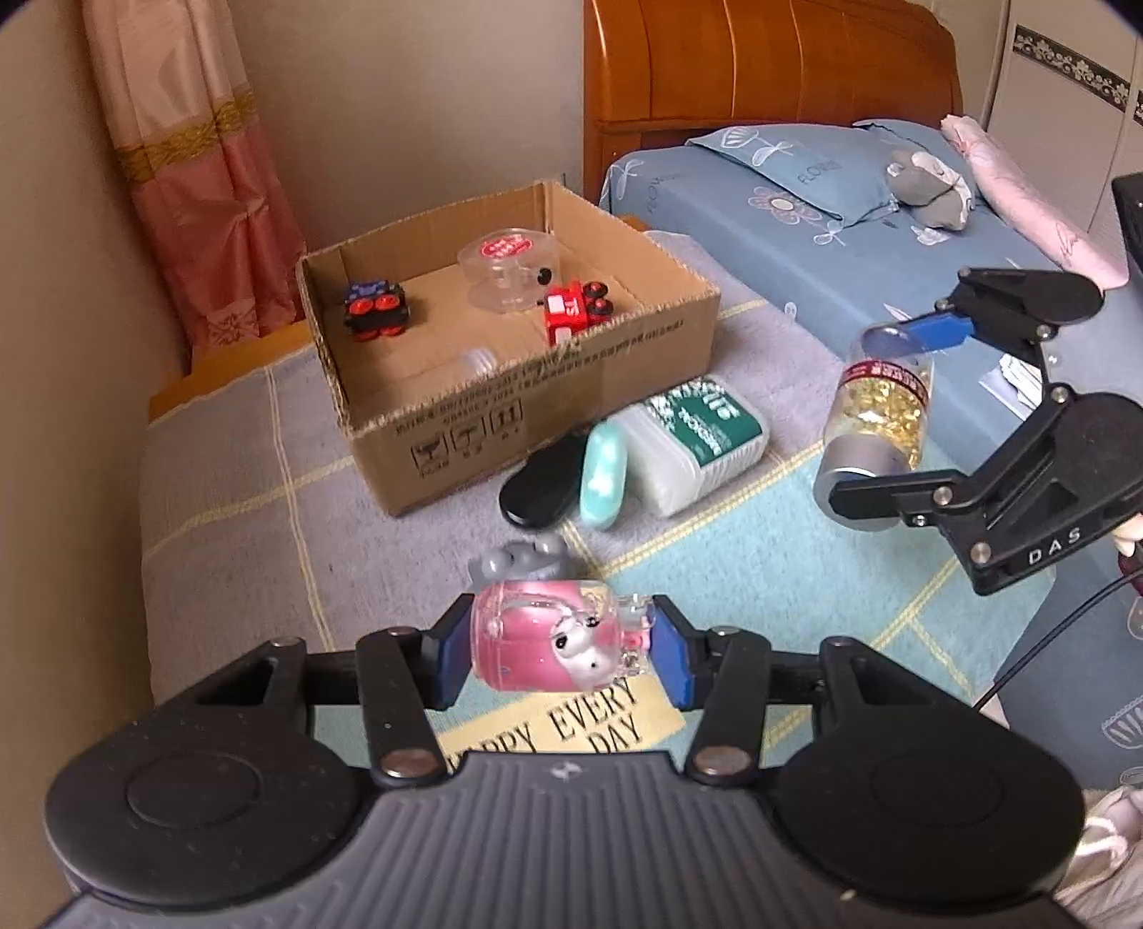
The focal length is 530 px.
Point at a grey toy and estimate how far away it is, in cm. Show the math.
Position in the image: (541, 559)
Edge pixels: (469, 569), (569, 554)
Size in the image = √((569 − 469)² + (569 − 554)²) = 101 px
True size ≈ 5.1 cm
Depth = focal length × true size / size in the image = 530 × 5.1 / 101 = 26.8 cm
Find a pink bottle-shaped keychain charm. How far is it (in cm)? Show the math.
Position in the image: (557, 637)
Edge pixels: (561, 581), (561, 692)
Size in the image = 692 − 581 = 111 px
True size ≈ 2.8 cm
Depth = focal length × true size / size in the image = 530 × 2.8 / 111 = 13.4 cm
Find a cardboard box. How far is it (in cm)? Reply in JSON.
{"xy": [426, 427], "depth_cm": 27.7}
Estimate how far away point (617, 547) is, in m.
0.30
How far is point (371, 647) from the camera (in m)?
0.09
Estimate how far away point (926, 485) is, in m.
0.15
